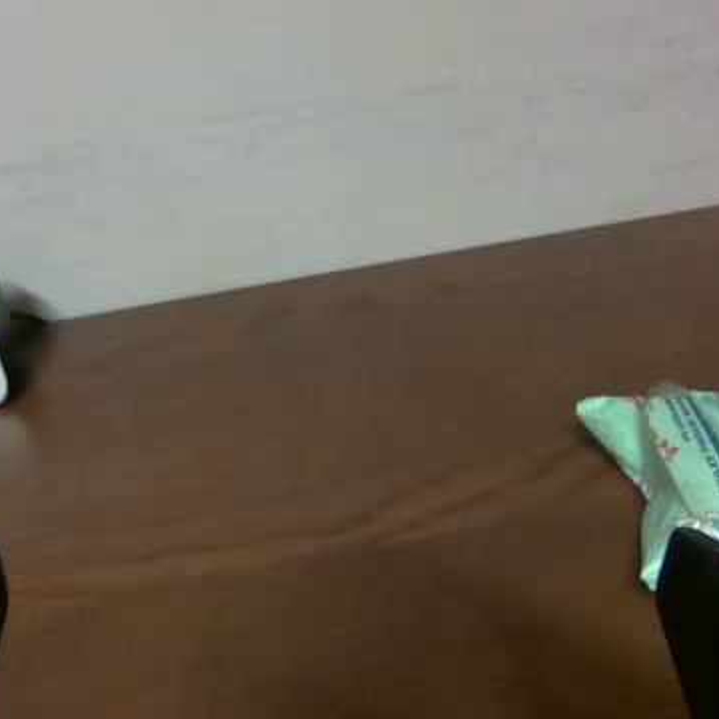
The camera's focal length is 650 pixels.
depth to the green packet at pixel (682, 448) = 29.8 centimeters
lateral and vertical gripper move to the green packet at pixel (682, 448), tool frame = 16.5 centimeters right / 9.1 centimeters down
